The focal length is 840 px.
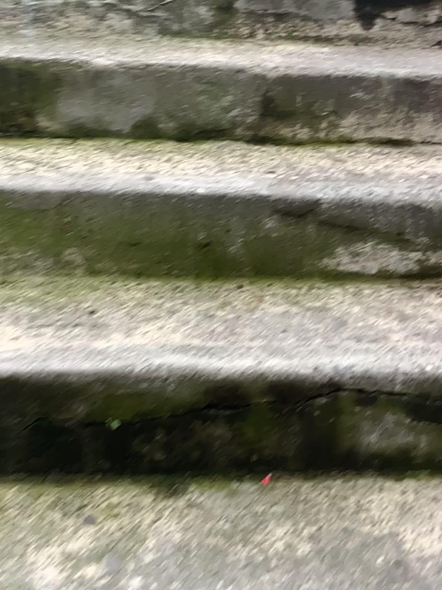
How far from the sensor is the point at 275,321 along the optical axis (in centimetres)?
126

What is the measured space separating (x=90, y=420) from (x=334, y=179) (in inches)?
23.9

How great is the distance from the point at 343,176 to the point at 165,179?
32 centimetres

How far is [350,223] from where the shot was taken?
140cm

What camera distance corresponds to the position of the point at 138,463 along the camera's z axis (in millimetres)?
1178

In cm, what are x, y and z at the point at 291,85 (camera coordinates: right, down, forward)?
(14, -40, 159)

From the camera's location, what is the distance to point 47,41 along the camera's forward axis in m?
1.67

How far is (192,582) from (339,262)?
61cm

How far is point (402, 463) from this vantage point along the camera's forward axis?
1.21 meters

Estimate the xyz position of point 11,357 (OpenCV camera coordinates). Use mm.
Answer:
(-278, 83, 1122)

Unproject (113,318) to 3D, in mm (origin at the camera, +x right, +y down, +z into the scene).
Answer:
(-157, 33, 1240)

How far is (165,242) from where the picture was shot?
1.38 meters

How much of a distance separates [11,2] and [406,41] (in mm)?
836

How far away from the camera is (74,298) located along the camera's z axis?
1291 mm

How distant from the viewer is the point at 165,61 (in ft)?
5.10

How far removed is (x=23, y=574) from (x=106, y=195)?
1.97 ft

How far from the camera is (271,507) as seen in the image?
1.14 meters
